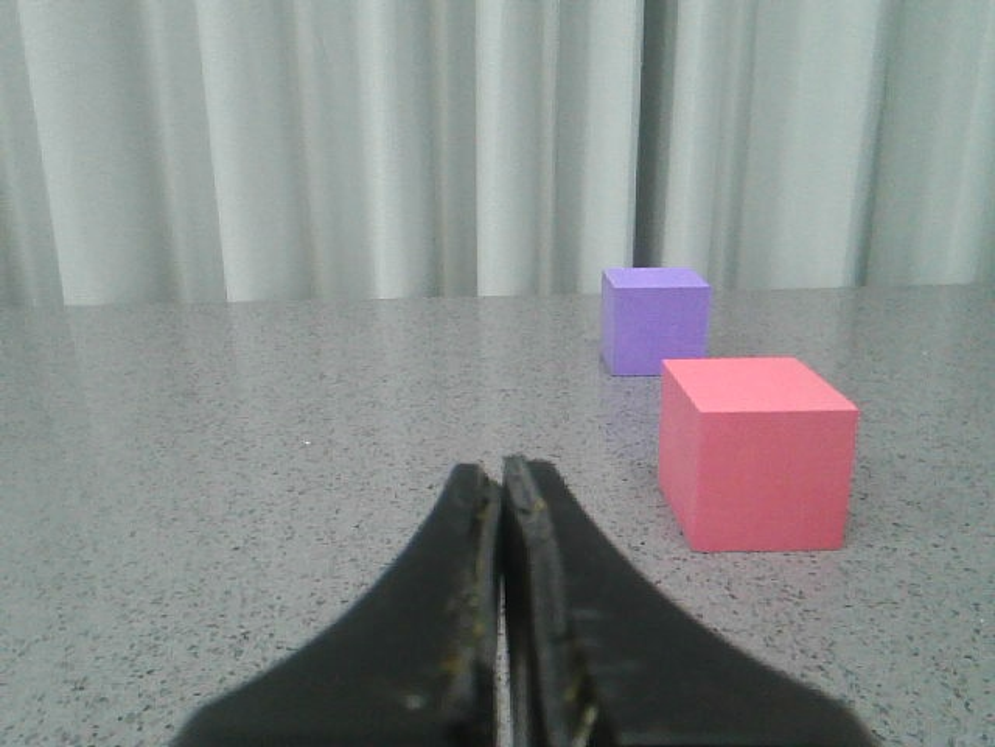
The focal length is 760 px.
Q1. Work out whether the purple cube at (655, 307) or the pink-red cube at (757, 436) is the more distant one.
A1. purple cube

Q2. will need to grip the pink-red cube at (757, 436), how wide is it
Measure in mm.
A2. 81

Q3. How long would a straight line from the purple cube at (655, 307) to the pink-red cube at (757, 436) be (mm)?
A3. 204

